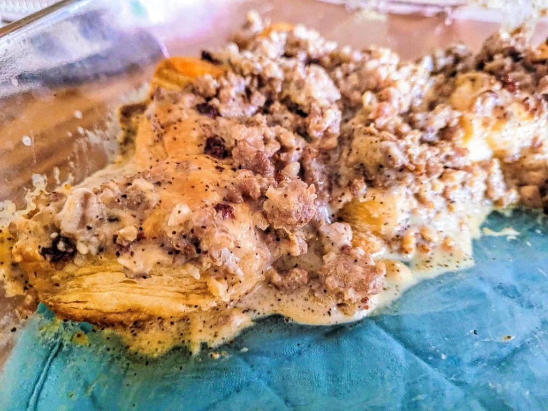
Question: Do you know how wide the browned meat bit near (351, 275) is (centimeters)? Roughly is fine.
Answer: 2 centimeters wide.

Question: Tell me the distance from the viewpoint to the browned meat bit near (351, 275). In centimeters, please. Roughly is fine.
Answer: Depth: 17 centimeters.

